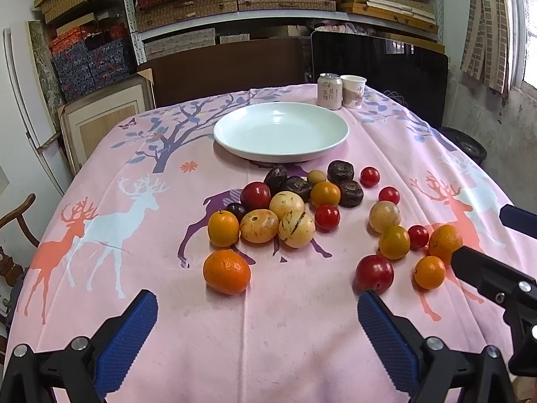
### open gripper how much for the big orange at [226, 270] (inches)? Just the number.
1.8

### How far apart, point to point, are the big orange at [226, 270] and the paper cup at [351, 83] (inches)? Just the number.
22.2

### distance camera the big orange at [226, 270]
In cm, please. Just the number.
21.7

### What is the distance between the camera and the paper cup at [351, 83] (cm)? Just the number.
51.3

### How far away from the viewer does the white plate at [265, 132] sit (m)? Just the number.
0.471

